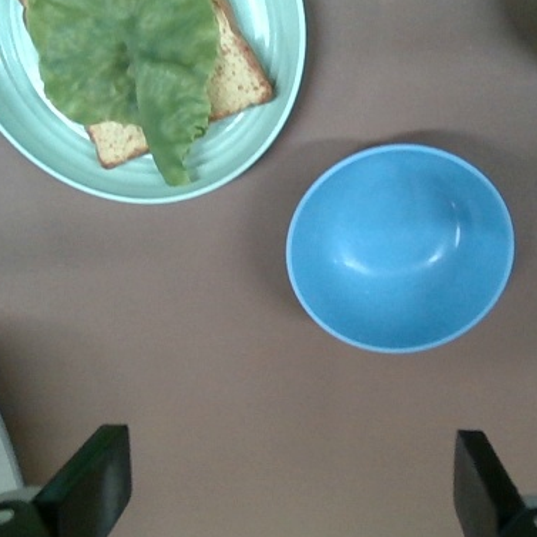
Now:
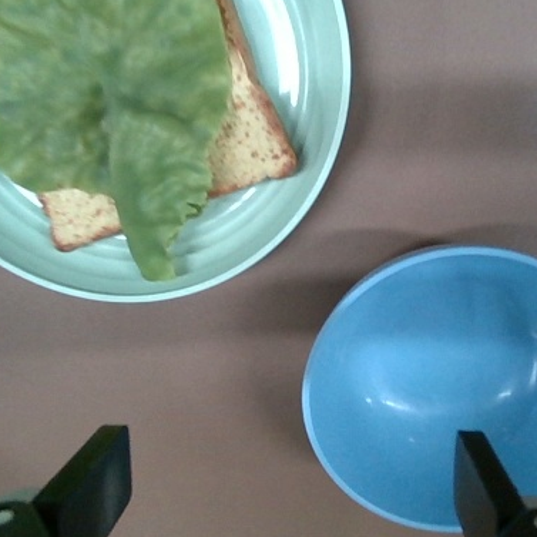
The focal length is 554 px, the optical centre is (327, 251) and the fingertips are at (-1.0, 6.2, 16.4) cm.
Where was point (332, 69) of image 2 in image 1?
[292, 19]
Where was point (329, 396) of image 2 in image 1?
[306, 260]
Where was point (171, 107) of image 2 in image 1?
[177, 56]
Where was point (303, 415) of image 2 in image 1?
[289, 276]
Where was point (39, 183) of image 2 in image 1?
[86, 118]
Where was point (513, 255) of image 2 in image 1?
[433, 151]
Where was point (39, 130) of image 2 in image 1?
[83, 79]
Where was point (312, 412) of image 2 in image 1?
[295, 272]
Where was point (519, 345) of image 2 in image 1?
[441, 221]
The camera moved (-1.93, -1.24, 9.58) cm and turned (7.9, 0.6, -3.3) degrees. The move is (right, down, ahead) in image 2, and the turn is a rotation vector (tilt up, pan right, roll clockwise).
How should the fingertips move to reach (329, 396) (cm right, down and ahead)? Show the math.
Same point in image 1: (306, 260)
Lens distortion: small
With the camera's turn undone = (306, 260) rotated by (-7.9, -0.6, 3.3) degrees = (297, 336)
Shift in y = 336 − 396 = -60 px
Pixels from centre = 336 − 251 = 85 px
Depth = (focal length × move down − pixels from centre × move ahead) ÷ shift = (554 × (-1.24) − 85 × 9.58) ÷ (-60) = (-686.96 − 814.3) ÷ (-60) = -1501.26 ÷ (-60) = 25.0 cm
Right of the camera = (x − centre x) × depth ÷ focal length = (329 − 327) × 25.0 ÷ 554 = 0.1 cm
Down from the camera = (y − centre y) × depth ÷ focal length = (396 − 251) × 25.0 ÷ 554 = 6.5 cm
Offset = (right, down, depth) − fingertips = (0.1, 6.5, 25.0) − (-1.0, 6.2, 16.4) = (1.1, 0.3, 8.6) cm
Would closing now pinch that exact spot? no
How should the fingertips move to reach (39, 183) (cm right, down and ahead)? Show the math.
Same point in image 1: (86, 118)
Lens distortion: small
With the camera's turn undone = (86, 118) rotated by (-7.9, -0.6, 3.3) degrees = (91, 183)
Shift in x = 91 − 39 = 52 px
Pixels from centre = 91 − 327 = -236 px
Depth = (focal length × move right − pixels from centre × move ahead) ÷ shift = (554 × (-1.93) − (-236) × 9.58) ÷ 52 = (-1069.22 − (-2260.88)) ÷ 52 = 1191.66 ÷ 52 = 22.9 cm
Right of the camera = (x − centre x) × depth ÷ focal length = (39 − 327) × 22.9 ÷ 554 = -11.9 cm
Down from the camera = (y − centre y) × depth ÷ focal length = (183 − 251) × 22.9 ÷ 554 = -2.8 cm
Offset = (right, down, depth) − fingertips = (-11.9, -2.8, 22.9) − (-1.0, 6.2, 16.4) = (-10.9, -9.0, 6.5) cm
Would closing now pinch that exact spot? no
